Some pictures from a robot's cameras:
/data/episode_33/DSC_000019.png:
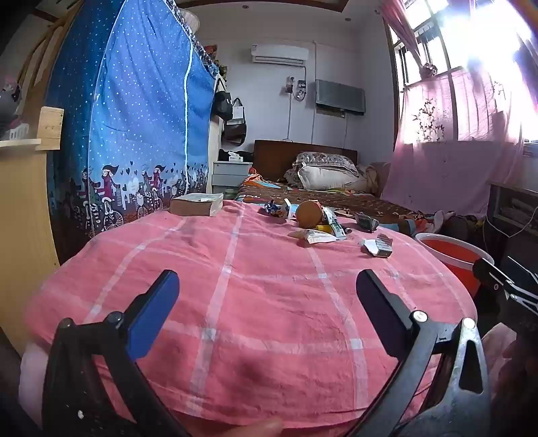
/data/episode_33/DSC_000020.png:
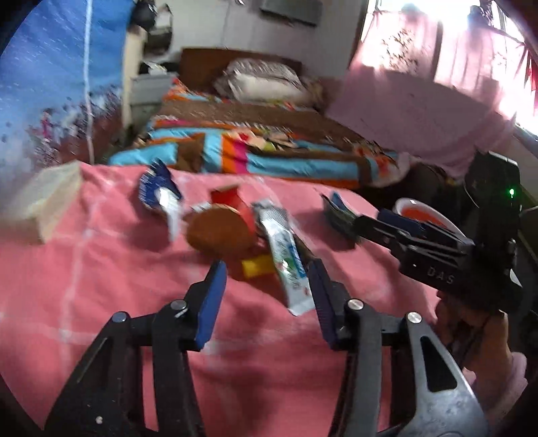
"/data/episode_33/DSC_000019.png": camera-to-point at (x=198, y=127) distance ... 1.47 m
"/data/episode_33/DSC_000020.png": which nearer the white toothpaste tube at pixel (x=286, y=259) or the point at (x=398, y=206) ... the white toothpaste tube at pixel (x=286, y=259)
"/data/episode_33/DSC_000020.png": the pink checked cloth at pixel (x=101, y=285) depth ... 0.11 m
